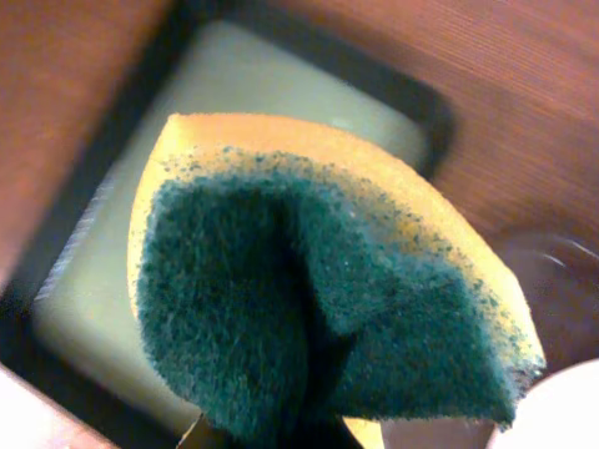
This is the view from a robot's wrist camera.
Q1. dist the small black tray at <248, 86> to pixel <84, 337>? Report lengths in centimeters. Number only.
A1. 20.7

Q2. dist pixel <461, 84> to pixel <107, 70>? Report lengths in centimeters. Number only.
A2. 24.4

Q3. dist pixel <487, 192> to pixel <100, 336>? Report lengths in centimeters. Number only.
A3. 27.6

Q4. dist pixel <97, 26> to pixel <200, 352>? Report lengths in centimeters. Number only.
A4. 30.7

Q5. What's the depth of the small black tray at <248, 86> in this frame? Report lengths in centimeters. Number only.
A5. 27.2

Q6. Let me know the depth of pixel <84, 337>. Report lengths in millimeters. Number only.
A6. 271

